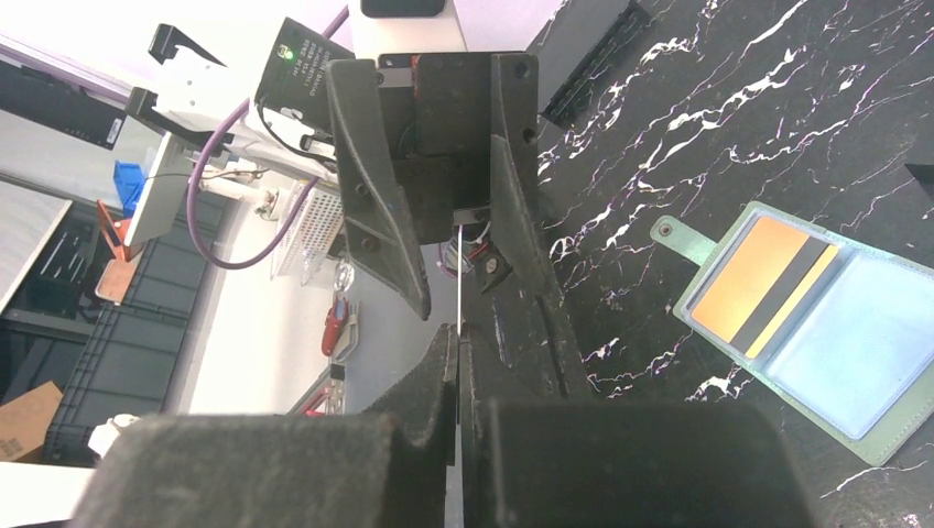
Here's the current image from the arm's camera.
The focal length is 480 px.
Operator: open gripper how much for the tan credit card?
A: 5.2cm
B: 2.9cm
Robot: A
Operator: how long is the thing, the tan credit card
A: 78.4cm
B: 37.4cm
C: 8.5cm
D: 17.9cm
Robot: C
